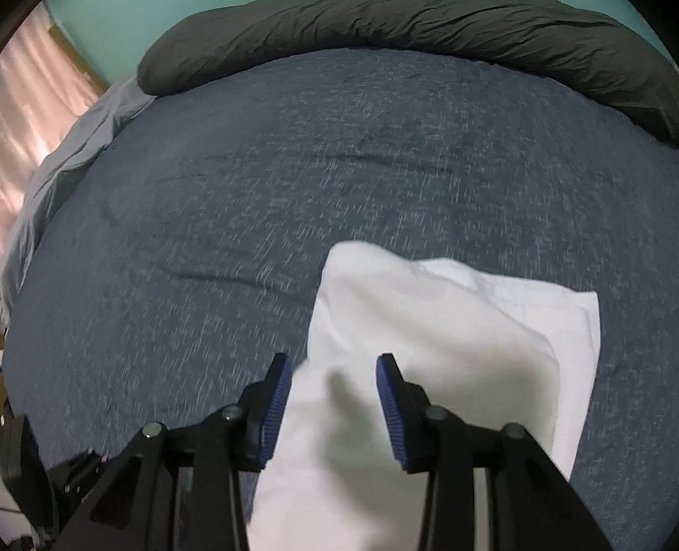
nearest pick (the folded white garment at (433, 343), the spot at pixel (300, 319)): folded white garment at (433, 343)
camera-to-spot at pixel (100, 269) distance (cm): 32
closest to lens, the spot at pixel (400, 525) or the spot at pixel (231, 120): spot at pixel (400, 525)
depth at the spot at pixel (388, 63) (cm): 42
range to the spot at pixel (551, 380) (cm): 13
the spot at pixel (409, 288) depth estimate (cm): 17
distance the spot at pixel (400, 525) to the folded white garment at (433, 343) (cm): 13
